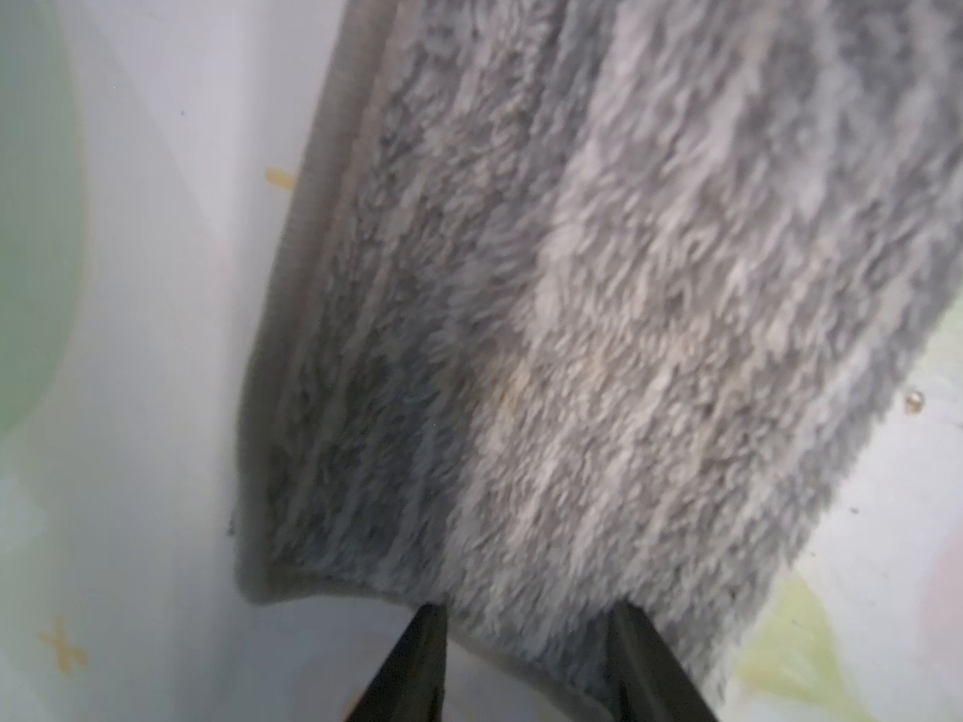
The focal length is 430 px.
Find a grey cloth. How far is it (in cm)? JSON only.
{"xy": [603, 409], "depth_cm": 8.5}
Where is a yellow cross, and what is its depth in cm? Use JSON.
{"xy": [71, 656], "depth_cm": 14.7}
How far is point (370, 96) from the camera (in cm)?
8.5
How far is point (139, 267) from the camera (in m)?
0.108
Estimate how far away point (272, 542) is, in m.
0.114
